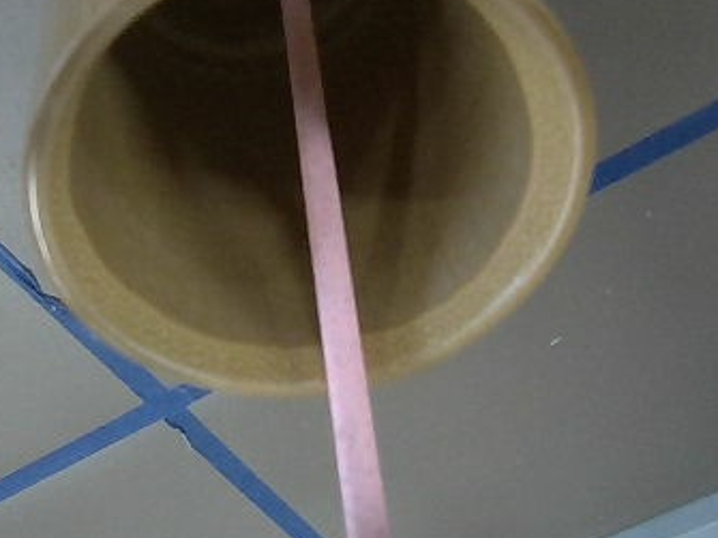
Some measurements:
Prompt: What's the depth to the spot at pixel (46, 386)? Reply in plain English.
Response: The camera is 33.1 centimetres from the spot at pixel (46, 386).

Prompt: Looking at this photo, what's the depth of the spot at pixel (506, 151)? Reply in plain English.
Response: I'd estimate 16.5 centimetres.

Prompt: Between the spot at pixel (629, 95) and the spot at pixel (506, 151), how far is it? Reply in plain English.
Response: They're about 14.8 centimetres apart.

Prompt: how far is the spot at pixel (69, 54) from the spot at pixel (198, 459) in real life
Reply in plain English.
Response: Roughly 26.5 centimetres in a straight line.

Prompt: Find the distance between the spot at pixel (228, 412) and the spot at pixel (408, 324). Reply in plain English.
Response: Roughly 19.8 centimetres in a straight line.

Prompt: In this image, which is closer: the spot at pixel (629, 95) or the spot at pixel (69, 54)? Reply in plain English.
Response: The spot at pixel (69, 54) is in front.

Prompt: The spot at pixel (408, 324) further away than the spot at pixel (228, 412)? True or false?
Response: False.

